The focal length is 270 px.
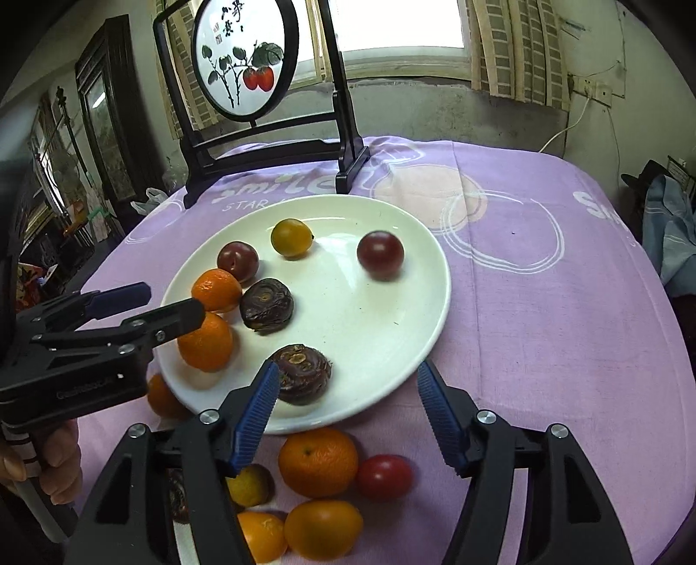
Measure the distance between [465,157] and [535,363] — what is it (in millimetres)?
354

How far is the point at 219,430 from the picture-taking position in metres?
0.070

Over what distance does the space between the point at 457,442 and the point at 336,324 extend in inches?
5.71

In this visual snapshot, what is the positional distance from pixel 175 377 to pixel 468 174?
0.415 m

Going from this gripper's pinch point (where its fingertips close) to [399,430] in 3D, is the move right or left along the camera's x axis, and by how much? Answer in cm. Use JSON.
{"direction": "right", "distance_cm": 3.0}

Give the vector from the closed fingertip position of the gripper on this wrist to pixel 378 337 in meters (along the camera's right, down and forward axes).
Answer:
(0.020, -0.006, 0.062)

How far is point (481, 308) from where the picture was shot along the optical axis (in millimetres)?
195

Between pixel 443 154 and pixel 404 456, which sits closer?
pixel 404 456

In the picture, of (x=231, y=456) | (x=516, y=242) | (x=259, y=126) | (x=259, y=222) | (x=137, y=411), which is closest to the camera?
(x=231, y=456)

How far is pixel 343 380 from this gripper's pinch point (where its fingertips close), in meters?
0.047

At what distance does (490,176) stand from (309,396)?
14.58 inches

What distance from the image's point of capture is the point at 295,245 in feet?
0.823

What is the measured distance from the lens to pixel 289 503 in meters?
0.124

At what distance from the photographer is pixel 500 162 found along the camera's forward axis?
349mm

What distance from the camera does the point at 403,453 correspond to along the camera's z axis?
13.9 cm

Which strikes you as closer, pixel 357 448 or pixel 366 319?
pixel 357 448

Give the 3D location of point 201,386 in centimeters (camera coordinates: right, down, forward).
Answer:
(-11.0, 6.7, 17.0)

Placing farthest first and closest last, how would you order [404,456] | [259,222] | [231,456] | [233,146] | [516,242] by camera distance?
1. [233,146]
2. [259,222]
3. [516,242]
4. [404,456]
5. [231,456]

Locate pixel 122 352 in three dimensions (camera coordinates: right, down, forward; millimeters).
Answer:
(-84, 21, 71)

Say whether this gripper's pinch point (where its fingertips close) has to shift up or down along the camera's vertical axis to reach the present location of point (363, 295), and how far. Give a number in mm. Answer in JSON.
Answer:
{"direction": "up", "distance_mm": 37}

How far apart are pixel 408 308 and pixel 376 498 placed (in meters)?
0.135

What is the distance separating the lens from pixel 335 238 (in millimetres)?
274

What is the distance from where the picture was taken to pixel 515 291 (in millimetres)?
197

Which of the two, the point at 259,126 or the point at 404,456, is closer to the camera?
the point at 404,456

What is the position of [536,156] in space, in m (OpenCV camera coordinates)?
(0.348, -0.260, 0.358)

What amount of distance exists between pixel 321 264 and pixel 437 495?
0.214 meters

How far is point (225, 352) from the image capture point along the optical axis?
0.589 feet
